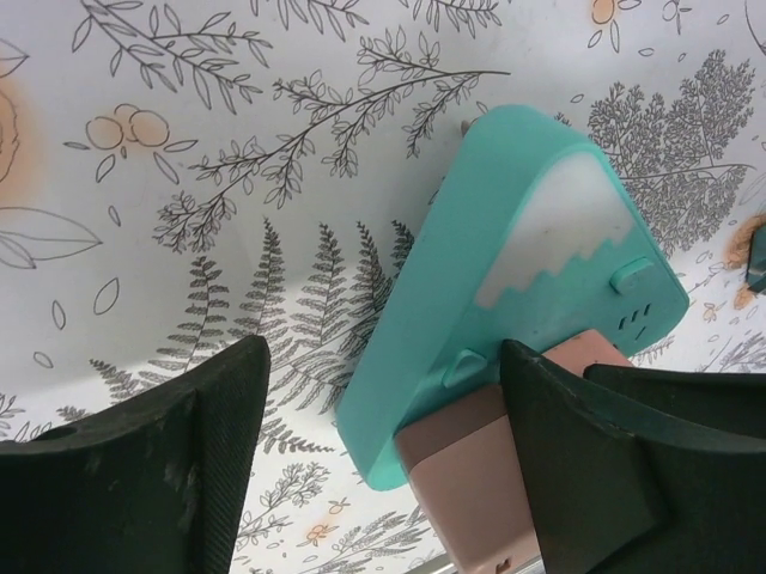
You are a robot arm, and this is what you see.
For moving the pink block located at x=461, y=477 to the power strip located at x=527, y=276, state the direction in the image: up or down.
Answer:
Up
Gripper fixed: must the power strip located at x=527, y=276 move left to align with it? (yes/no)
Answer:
Yes
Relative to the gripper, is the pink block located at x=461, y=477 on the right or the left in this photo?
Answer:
Right
